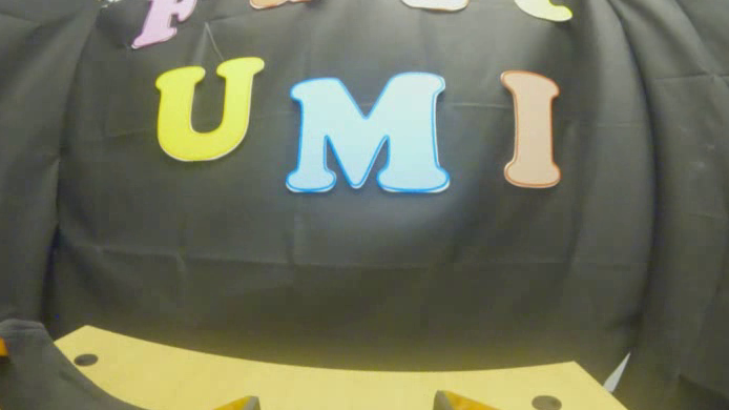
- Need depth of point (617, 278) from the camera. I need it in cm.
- 68.3 centimeters.
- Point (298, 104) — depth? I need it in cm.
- 81.0 centimeters.
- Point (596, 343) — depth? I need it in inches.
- 26.8 inches.
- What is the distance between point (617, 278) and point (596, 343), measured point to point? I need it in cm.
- 19.7 centimeters.
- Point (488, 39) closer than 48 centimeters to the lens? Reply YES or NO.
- NO.
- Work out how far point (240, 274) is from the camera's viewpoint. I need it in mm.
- 812 millimeters.
